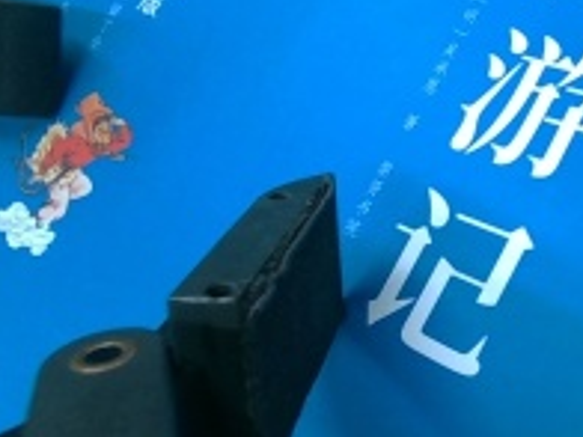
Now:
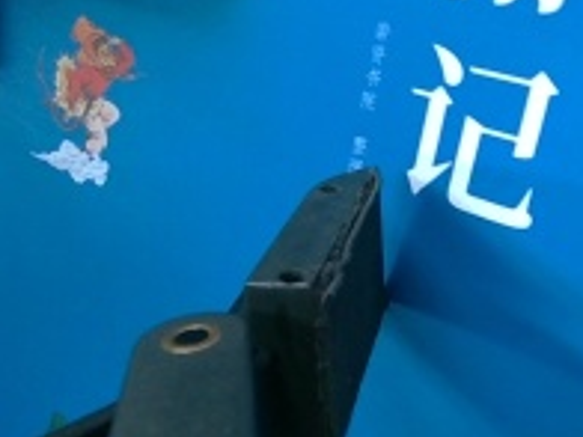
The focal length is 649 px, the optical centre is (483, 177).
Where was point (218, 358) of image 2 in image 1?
on the gripper
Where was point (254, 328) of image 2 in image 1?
on the gripper
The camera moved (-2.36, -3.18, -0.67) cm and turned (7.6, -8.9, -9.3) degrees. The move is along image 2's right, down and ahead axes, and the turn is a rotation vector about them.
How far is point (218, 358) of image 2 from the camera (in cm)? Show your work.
Same point in image 1: it moves with the camera, so can't triangulate
Depth by eye ≈ 5.9 cm
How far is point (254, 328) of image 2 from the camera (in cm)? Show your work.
Same point in image 1: it moves with the camera, so can't triangulate
Depth by eye ≈ 6.6 cm
